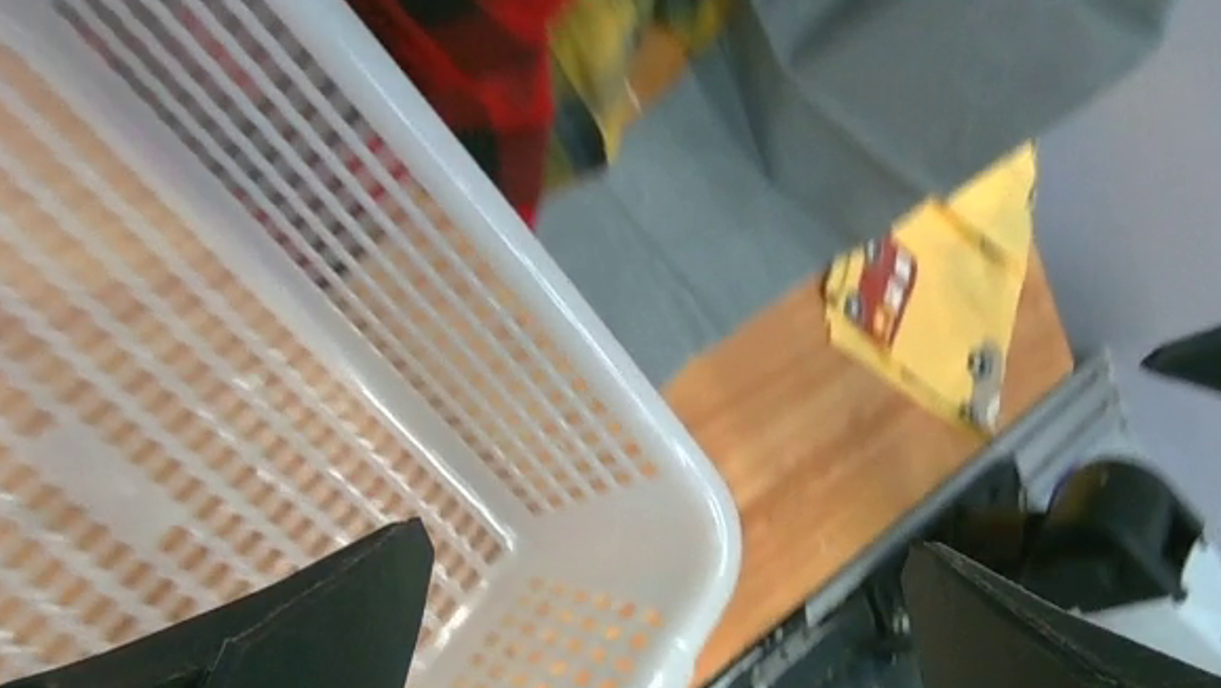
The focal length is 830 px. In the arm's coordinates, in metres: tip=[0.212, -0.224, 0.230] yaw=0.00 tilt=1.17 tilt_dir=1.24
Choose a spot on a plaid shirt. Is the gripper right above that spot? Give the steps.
Plaid shirt: pixel (464, 7)
Spot straight below the gripper: (327, 570)
Gap right in the picture ~ -0.013 m (measured in the arm's xy plane; from this camera angle, the point appears right of the landing spot)
Gap up in the picture ~ 0.160 m
Picture right, in the arm's axes = (cos(yaw), sin(yaw)) = (cos(0.00), sin(0.00)) = (1.000, 0.000)
Picture up, in the arm's axes = (-sin(yaw), cos(yaw)) = (0.000, 1.000)
Move = gap right * picture right + gap up * picture up = -0.013 * (1.000, 0.000) + 0.160 * (0.000, 1.000) = (-0.013, 0.160) m
New position = tip + move = (0.212, -0.224) + (-0.013, 0.160) = (0.199, -0.064) m
Distance to move = sqrt((-0.013)**2 + 0.160**2) = 0.161 m
Lined up (within 0.02 m)? 0.161 >= 0.02, so no
